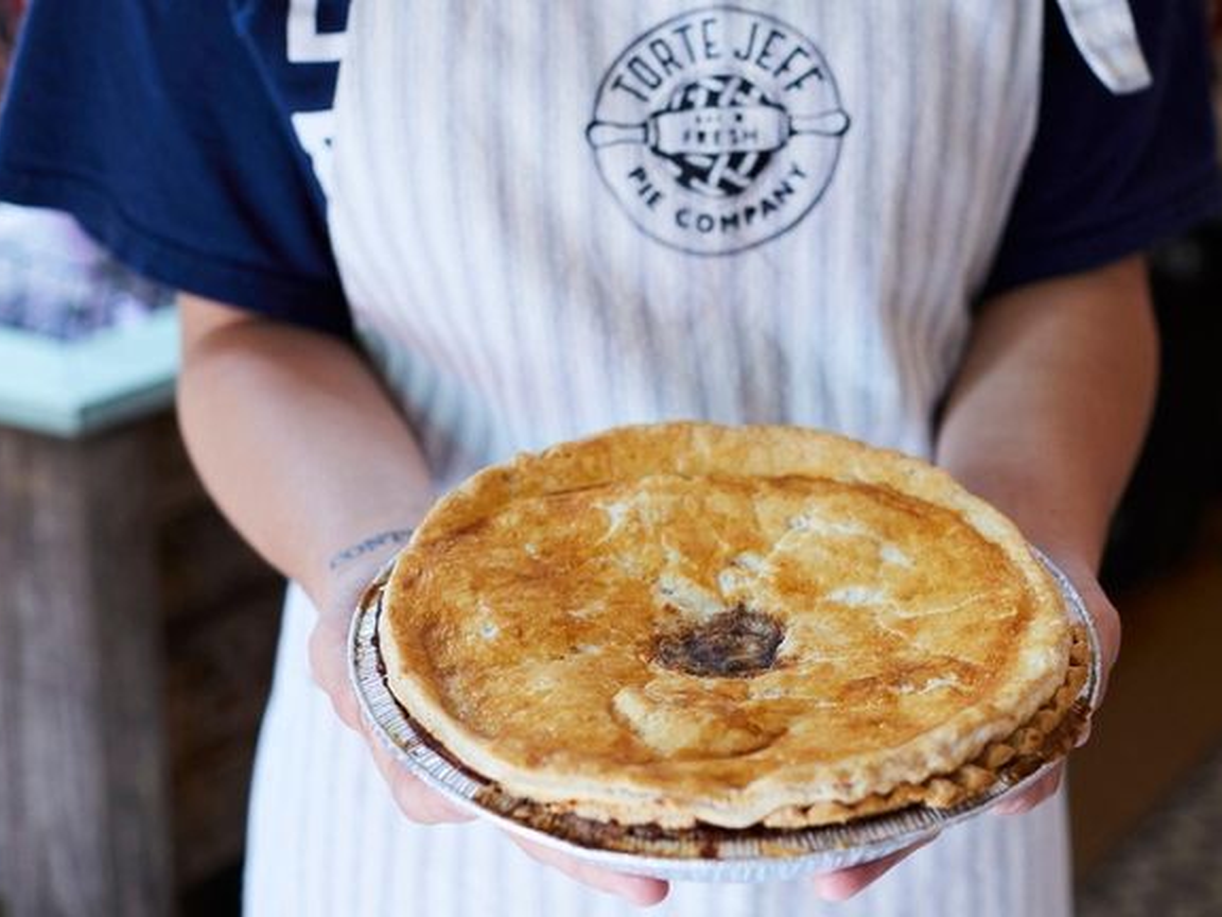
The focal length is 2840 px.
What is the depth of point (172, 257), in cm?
113.4
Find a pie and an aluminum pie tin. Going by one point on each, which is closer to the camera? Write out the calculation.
Pie: pixel (728, 633), depth ~ 102.5 cm
Aluminum pie tin: pixel (673, 852), depth ~ 89.9 cm
Depths: 89.9 < 102.5
Answer: aluminum pie tin
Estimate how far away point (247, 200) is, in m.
1.138
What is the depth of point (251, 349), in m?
1.156
